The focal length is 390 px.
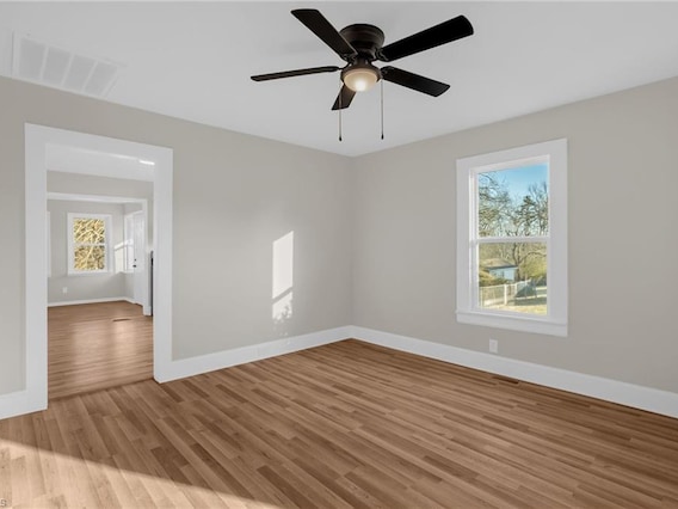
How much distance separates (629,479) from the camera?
2241 mm

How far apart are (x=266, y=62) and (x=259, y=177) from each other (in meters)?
1.96

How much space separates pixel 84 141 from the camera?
3370mm

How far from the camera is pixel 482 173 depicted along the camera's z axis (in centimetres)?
434

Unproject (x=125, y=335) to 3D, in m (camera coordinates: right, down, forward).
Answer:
(-3.24, 1.23, 5.87)

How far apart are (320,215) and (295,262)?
766 mm

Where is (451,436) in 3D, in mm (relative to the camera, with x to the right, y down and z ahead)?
(800, 1292, 2751)

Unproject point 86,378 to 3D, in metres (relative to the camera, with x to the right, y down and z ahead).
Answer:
(-2.56, 1.25, 3.90)

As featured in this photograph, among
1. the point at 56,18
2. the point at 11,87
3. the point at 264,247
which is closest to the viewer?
the point at 56,18

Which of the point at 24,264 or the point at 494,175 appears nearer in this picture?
the point at 24,264

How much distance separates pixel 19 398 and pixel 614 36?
498 cm

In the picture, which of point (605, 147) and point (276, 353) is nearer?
point (605, 147)

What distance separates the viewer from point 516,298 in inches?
160

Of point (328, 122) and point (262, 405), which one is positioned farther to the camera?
point (328, 122)

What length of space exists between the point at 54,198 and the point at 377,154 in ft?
24.8

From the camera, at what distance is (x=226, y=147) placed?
14.1 ft

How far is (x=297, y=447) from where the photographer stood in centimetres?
260

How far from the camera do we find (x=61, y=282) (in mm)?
8732

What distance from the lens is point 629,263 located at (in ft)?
10.7

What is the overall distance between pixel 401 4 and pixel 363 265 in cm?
380

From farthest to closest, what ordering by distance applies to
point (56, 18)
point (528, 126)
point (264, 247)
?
1. point (264, 247)
2. point (528, 126)
3. point (56, 18)

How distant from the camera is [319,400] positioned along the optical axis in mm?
3389

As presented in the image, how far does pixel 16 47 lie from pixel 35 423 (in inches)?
105
